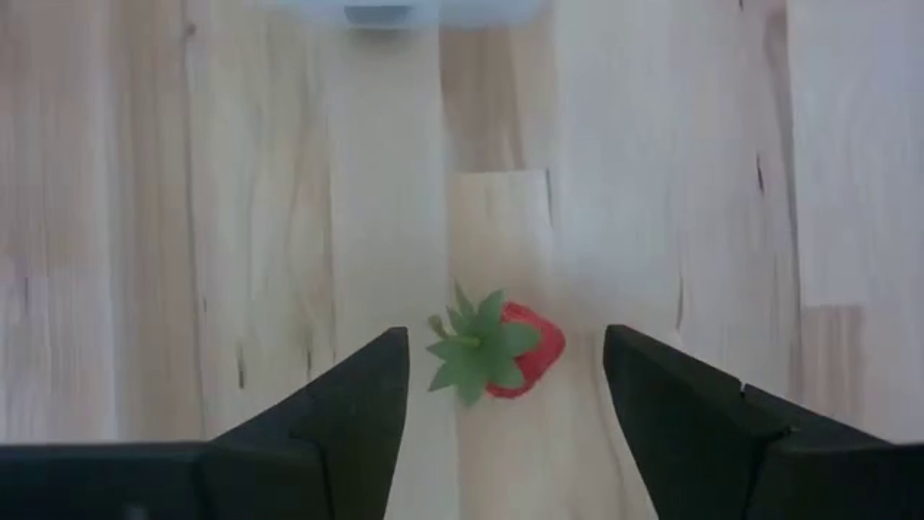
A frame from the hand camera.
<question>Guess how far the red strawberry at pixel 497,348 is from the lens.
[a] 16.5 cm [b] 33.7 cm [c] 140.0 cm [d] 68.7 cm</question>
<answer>[a] 16.5 cm</answer>
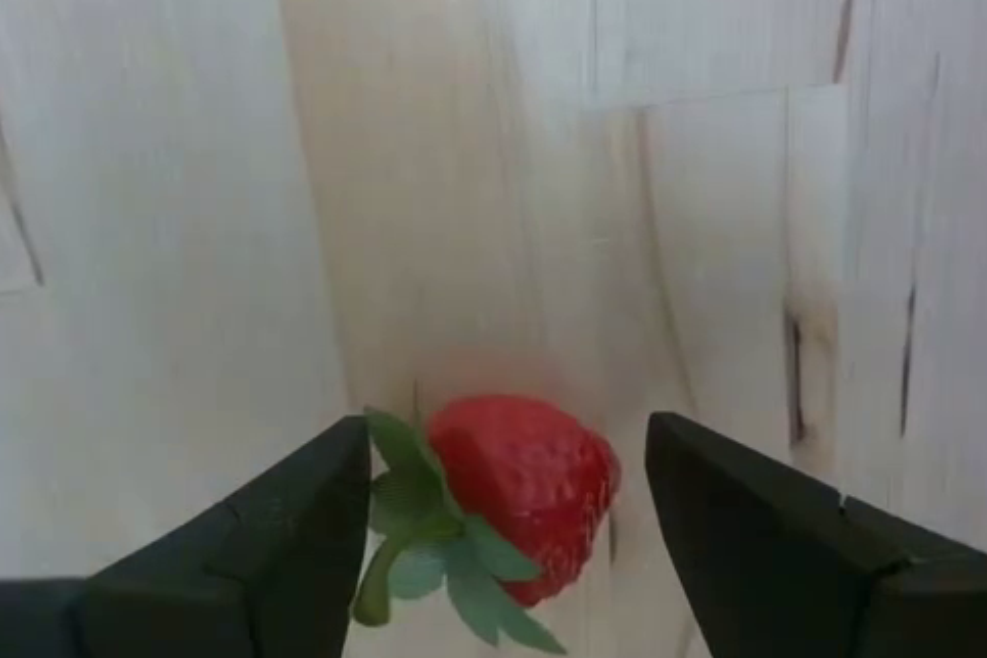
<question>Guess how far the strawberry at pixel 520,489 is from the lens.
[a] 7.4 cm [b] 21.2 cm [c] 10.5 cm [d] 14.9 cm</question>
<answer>[c] 10.5 cm</answer>
